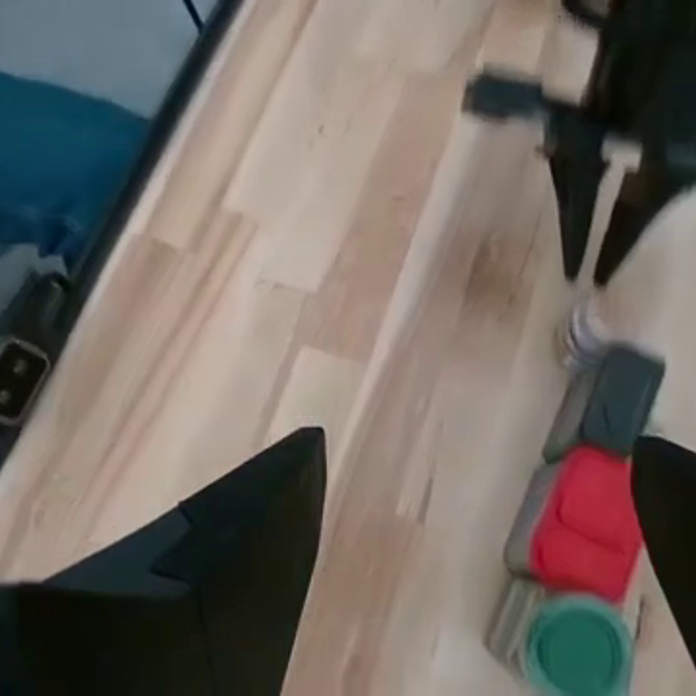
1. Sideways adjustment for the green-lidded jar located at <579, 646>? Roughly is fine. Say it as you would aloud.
fifty-two millimetres to the right
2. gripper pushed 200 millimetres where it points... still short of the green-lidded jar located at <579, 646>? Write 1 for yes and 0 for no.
0
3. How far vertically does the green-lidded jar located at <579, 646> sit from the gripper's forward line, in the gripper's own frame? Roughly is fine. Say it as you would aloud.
one hundred forty-five millimetres down
